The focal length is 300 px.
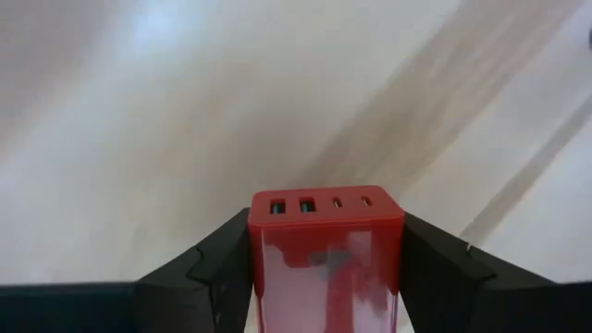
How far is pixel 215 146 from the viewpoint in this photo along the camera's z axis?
127mm

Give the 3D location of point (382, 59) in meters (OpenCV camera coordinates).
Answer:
(0.039, -0.050, 0.137)

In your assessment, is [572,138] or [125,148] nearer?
[125,148]

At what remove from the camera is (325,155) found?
0.140m

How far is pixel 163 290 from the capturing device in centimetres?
4.4

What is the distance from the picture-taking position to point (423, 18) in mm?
138

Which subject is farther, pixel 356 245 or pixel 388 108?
pixel 388 108

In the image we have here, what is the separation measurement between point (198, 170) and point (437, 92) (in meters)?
0.119

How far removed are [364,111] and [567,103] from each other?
0.126 meters

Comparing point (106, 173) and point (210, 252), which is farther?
point (106, 173)

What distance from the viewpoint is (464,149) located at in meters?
0.158

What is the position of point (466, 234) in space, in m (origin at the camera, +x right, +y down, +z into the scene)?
(0.097, 0.037, 0.171)

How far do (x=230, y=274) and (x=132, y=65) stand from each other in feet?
0.295

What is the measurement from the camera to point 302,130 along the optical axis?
0.442 ft

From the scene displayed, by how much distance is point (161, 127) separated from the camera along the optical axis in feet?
0.394

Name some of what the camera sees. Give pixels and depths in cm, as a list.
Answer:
- small red charger block (326,230): 8.4 cm

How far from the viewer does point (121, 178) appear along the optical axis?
0.395ft

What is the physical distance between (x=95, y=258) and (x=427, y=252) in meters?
0.128
